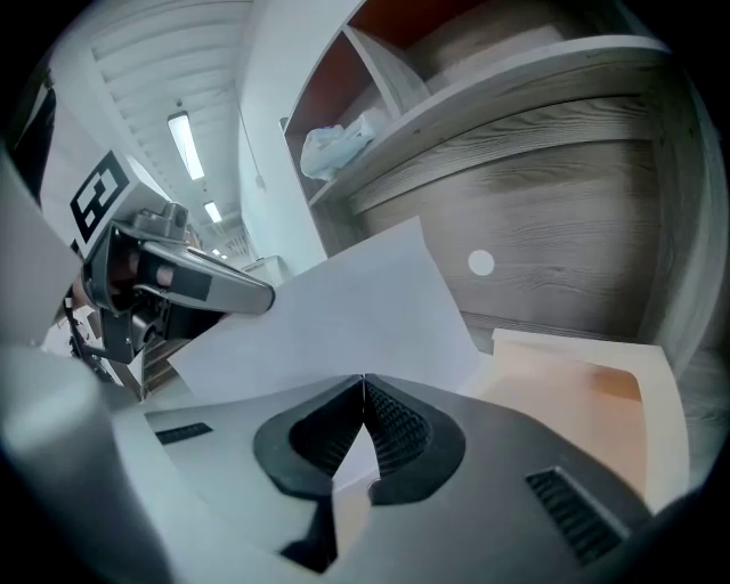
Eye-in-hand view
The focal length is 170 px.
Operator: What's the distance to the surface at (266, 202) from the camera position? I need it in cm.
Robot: around 125.3 centimeters
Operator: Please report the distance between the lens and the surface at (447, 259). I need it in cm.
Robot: around 32.7 centimeters
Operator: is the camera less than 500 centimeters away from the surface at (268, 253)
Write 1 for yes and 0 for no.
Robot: 1
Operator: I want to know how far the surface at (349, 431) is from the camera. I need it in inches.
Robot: around 3.5 inches
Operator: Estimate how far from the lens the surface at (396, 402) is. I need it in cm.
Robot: around 7.4 centimeters
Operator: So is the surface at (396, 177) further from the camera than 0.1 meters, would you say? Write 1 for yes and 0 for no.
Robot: 1
